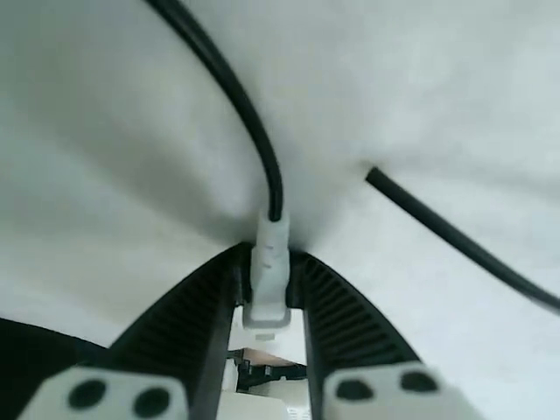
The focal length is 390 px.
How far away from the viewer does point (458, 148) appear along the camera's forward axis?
0.075m

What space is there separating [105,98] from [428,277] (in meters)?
0.098

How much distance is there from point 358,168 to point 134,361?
62 millimetres

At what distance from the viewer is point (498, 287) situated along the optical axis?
0.392 feet

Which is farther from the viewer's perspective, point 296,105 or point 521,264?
point 521,264

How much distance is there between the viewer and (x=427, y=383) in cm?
7.8

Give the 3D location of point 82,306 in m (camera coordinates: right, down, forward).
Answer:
(-0.088, 0.041, 0.169)

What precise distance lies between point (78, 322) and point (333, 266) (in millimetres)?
138

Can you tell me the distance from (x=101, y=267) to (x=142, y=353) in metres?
0.061

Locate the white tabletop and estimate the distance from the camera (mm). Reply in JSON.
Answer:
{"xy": [106, 131], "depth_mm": 83}

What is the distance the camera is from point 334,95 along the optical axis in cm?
6.8

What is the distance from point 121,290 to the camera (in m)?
0.149

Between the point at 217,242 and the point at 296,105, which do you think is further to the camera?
the point at 217,242

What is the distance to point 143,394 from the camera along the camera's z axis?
2.84 inches

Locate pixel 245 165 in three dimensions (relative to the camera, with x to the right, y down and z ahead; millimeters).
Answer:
(-9, -10, 87)

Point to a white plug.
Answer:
(267, 290)

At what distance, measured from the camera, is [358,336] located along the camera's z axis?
9.2cm

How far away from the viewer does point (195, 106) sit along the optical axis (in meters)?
0.075

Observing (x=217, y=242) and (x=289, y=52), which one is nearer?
(x=289, y=52)
